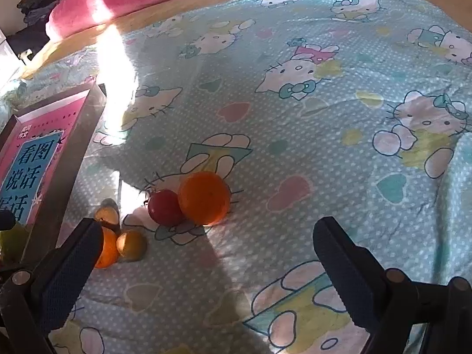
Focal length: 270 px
Can you estimate how wide the orange at 204,193 actually is, in cm?
Answer: ~4.0 cm
Where along the depth axis is the patterned sheet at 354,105, counting from the camera, in cm?
Answer: ~23.2 cm
How far does the camera sit from the red fruit at 163,203, in cm?
Answer: ~21.4 cm
